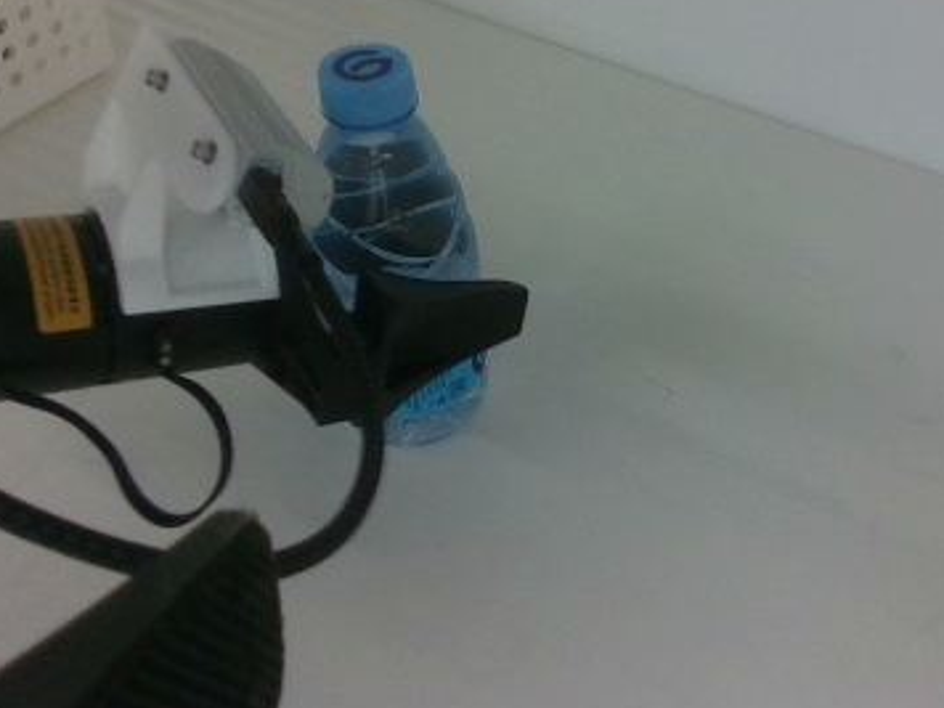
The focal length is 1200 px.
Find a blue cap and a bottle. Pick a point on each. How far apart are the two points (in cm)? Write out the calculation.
Blue cap: at (369, 94), depth ≈ 38.7 cm
Bottle: at (399, 221), depth ≈ 41.3 cm
Offset in the image plane ≈ 4.0 cm
Depth offset = 41.3 − 38.7 = 2.6 cm
Total distance = √(offset in the image plane² + depth offset²) = √(4.0² + 2.6²) = 4.8 cm
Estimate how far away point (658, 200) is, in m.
0.608
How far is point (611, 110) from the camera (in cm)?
66.6
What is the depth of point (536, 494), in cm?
47.1
